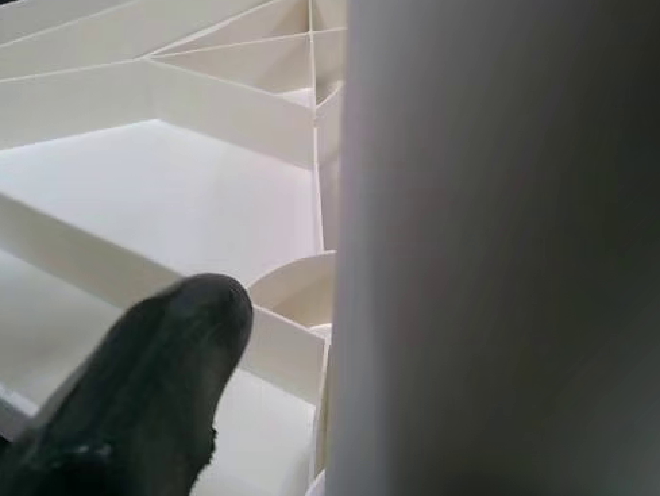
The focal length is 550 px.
Prompt: Find the distance between pixel (4, 107) and the camera.
Response: 243 mm

Prompt: Please identify which of pixel (603, 54) and pixel (247, 331) is nearest the camera.
Response: pixel (603, 54)

Prompt: For this image, is pixel (589, 206) less than 30 mm away from the camera?
Response: nope

Prompt: What depth does the camera see pixel (254, 229) at?
Response: 213 mm

Prompt: Quick one: depth of pixel (169, 165)?
Response: 245 mm

